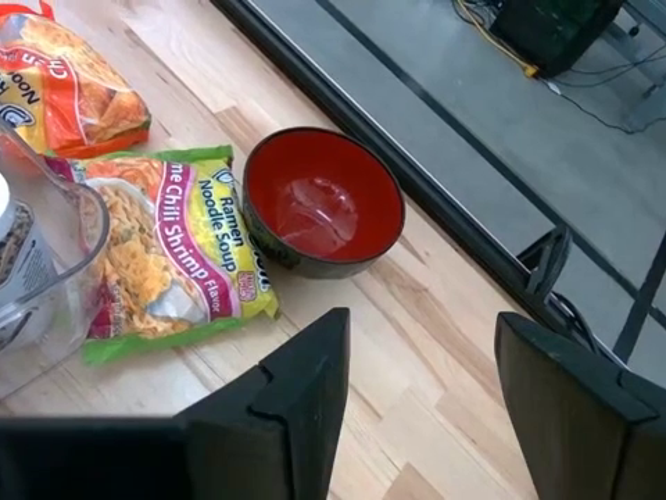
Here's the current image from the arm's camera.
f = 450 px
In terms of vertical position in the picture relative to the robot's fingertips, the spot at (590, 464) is further down.
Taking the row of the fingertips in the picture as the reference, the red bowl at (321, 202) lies above it.
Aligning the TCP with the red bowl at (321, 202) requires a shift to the left.
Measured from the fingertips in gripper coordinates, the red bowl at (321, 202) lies 0.057 m to the left, 0.028 m down and 0.236 m forward.
